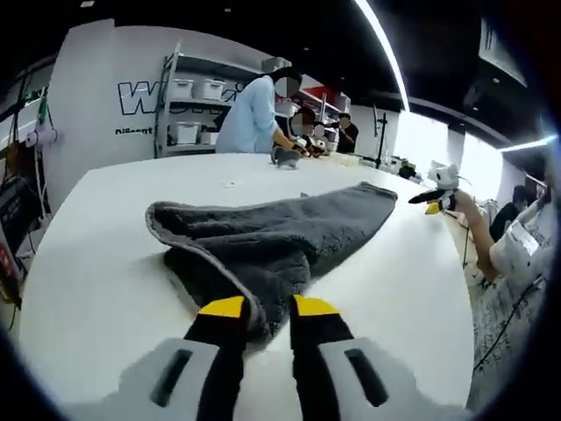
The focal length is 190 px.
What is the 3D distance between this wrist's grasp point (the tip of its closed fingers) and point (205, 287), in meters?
0.068

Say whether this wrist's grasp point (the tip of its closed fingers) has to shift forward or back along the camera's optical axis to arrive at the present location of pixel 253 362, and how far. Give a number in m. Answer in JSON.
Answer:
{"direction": "back", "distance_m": 0.022}

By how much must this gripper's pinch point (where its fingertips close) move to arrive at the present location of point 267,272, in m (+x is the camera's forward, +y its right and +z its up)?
(0.032, -0.004, -0.002)

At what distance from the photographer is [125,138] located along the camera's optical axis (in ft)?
5.299

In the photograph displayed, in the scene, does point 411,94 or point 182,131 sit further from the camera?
point 411,94

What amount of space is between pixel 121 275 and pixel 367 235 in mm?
355

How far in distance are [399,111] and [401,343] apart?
6258 mm

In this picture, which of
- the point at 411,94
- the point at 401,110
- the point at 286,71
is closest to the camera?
the point at 286,71

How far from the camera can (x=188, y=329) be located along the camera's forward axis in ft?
0.384

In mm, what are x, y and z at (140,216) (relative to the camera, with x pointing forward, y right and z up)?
(265, -237, -7)

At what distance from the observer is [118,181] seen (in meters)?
0.423

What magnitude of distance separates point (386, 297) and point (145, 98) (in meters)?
2.770

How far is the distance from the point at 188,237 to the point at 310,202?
9.31 inches

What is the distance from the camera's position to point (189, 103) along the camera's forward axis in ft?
5.650

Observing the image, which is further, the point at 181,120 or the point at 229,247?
the point at 181,120

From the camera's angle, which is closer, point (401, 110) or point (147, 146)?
point (147, 146)

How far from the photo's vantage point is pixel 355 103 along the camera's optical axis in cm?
470.5

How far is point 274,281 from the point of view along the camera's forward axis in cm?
14.4

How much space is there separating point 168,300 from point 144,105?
8.577 ft

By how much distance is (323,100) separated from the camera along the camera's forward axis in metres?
3.299

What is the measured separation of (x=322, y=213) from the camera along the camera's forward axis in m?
0.323

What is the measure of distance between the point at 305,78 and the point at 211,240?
15.699 feet

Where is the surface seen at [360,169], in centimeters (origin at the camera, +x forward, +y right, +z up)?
(129.8, 66.8, 33.2)

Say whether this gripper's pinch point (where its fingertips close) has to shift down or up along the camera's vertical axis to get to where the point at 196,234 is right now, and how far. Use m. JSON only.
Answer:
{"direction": "up", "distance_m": 0.024}

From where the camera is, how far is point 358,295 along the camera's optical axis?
17.7 cm

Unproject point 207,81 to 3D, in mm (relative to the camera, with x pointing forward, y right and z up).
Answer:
(1581, -753, 1467)

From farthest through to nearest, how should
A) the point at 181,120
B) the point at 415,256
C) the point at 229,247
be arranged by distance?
1. the point at 181,120
2. the point at 415,256
3. the point at 229,247
